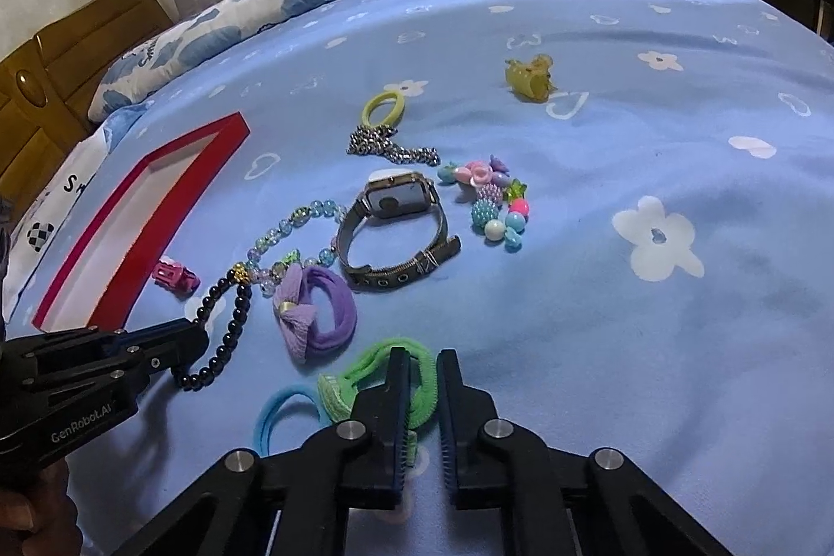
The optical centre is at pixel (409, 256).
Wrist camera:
1. Estimate where the watch is relative to the camera in 3D, returning x, y, z in m with axes x right, y down, z forward.
-0.007, -0.037, 0.190
2. Assuming the axes x right, y down, z forward, what is the location of the pink clip in m relative to the camera?
-0.168, 0.008, 0.211
3. What are the camera-frame x, y, z coordinates of the purple scrunchie, in m? The axes are x right, y down, z forward.
-0.053, 0.019, 0.152
